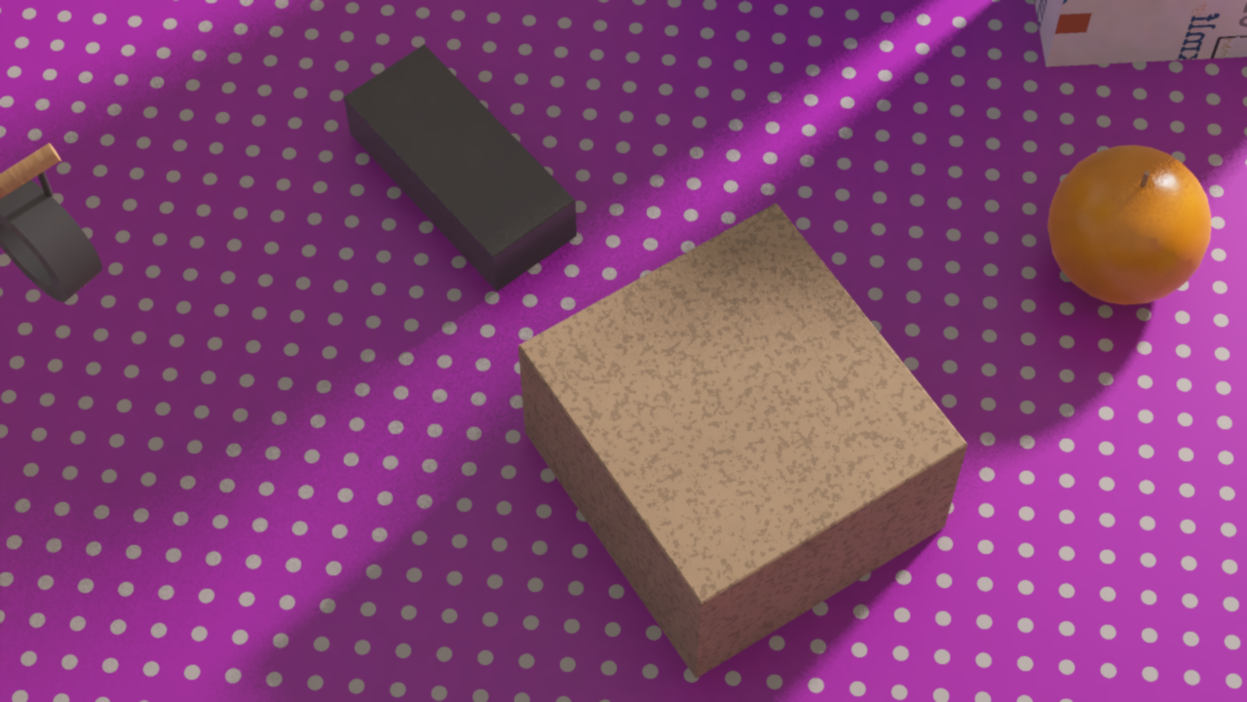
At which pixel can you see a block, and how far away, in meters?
(461, 167), 1.145 meters

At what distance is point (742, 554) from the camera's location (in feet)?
3.25

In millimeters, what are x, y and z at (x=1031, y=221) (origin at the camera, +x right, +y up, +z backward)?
(199, 63, -1169)

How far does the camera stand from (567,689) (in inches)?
41.45

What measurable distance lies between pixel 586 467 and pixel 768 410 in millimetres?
83

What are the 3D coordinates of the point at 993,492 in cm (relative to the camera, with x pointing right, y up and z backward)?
(17.0, -6.5, -109.9)

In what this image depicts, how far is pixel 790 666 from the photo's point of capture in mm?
1058

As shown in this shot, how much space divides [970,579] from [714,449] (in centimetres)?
14.7

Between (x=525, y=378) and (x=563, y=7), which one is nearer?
(x=525, y=378)

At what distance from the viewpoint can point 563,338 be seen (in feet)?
3.41

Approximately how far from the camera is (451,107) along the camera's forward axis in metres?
1.16

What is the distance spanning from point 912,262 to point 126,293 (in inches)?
14.92

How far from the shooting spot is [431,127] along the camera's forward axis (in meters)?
1.16

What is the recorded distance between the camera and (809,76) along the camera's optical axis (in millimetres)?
1211

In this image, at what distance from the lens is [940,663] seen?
41.68 inches

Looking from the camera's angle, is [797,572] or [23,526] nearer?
[797,572]

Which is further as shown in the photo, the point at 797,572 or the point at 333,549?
the point at 333,549

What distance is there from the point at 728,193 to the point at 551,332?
0.17 meters
